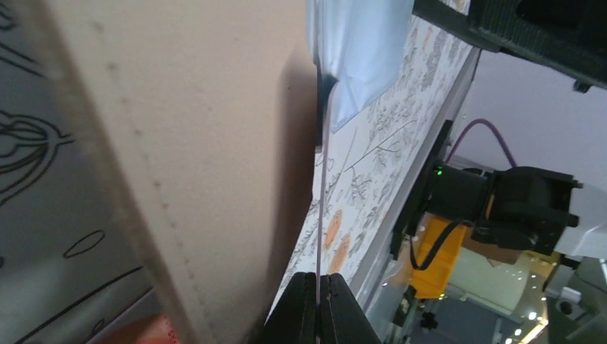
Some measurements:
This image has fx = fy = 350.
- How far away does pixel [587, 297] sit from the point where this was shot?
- 75.7 centimeters
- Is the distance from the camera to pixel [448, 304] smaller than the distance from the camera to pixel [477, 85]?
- no
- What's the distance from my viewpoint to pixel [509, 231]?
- 35.1 centimeters
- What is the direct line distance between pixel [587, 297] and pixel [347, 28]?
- 94.7 centimeters
